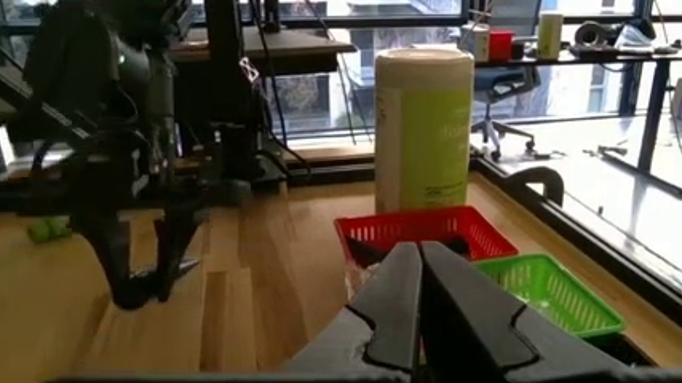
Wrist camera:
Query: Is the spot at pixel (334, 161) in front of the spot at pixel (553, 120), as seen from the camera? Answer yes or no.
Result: yes
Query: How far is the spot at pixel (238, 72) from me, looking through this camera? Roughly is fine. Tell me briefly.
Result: The spot at pixel (238, 72) sits 689 mm from the camera.
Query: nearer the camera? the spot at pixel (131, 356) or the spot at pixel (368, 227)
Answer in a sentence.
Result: Measured from the camera, the closer of the spot at pixel (131, 356) and the spot at pixel (368, 227) is the spot at pixel (131, 356).
